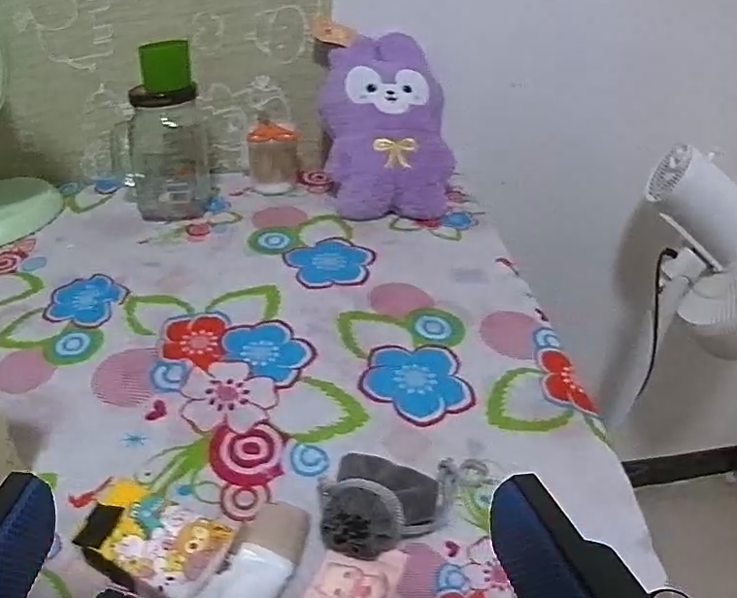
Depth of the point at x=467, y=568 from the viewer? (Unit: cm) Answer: Approx. 29.1 centimeters
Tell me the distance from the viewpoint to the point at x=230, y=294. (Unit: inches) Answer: Approx. 19.5 inches
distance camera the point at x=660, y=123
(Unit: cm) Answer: Approx. 76.3 centimeters
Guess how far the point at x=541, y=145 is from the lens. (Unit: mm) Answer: Approx. 766 millimeters
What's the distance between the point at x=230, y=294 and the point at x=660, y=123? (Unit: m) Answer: Approx. 0.654 meters
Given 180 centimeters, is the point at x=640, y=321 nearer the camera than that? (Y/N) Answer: Y
